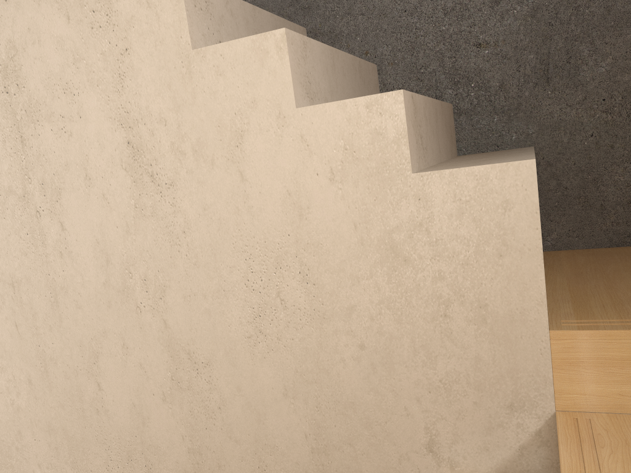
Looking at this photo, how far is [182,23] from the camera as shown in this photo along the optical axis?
1324 mm

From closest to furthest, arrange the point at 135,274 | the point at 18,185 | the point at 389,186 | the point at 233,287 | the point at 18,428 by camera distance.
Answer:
1. the point at 389,186
2. the point at 233,287
3. the point at 135,274
4. the point at 18,185
5. the point at 18,428

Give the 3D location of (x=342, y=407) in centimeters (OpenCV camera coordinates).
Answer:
(7, 42, 136)

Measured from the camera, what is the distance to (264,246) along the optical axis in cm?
135

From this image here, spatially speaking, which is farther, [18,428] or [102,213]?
[18,428]

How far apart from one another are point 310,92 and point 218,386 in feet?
2.68

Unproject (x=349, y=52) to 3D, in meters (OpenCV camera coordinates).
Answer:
(0.12, -0.67, 1.99)

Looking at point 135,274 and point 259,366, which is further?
point 135,274

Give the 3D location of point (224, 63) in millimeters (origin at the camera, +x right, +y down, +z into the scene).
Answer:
(-217, -414, 1303)

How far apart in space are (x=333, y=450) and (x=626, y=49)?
4.84ft

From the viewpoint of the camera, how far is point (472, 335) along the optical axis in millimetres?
1206

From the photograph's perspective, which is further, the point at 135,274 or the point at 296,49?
the point at 135,274

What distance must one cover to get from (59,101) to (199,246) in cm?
57

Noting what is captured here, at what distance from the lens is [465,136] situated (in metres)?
1.90

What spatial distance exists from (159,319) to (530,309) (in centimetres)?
96

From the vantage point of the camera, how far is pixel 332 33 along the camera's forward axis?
6.57 ft

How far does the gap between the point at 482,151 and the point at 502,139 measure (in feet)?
0.25

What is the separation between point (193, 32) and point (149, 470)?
126cm

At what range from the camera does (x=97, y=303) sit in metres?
1.59

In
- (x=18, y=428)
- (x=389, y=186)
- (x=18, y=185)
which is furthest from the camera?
(x=18, y=428)

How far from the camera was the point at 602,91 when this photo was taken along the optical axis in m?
1.73

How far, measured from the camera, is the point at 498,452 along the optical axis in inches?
48.6

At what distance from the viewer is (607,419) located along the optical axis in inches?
43.7
